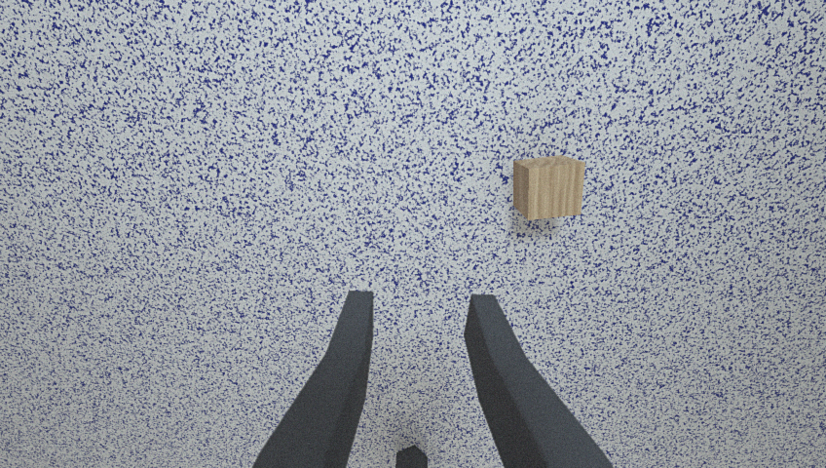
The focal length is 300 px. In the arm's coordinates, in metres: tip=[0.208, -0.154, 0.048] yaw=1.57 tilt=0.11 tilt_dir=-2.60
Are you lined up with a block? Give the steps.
Block: at (548, 186)
Going straight down, the gripper lands at: (420, 212)
Gap right in the image ≈ 0.082 m
Gap up in the image ≈ 0.034 m
Image right, in the arm's axes = (cos(yaw), sin(yaw)) = (cos(1.57), sin(1.57)) = (0.001, 1.000)
Image up, in the arm's axes = (-sin(yaw), cos(yaw)) = (-1.000, 0.001)
Move = gap right * image right + gap up * image up = 0.082 * (0.001, 1.000) + 0.034 * (-1.000, 0.001) = (-0.034, 0.082) m
Target = tip + move = (0.208, -0.154) + (-0.034, 0.082) = (0.174, -0.072) m
Distance to move = sqrt((-0.034)^2 + 0.082^2) = 0.089 m
Lined up (within 0.02 m)? 0.089 >= 0.02, so no
